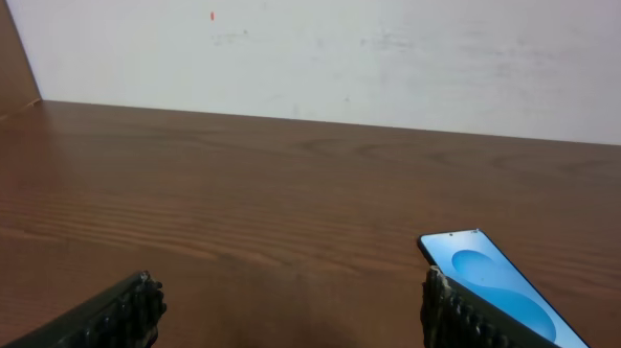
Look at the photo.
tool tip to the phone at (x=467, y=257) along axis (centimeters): 18.3
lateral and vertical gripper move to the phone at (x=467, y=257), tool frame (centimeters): right: 16.4 and down: 14.1
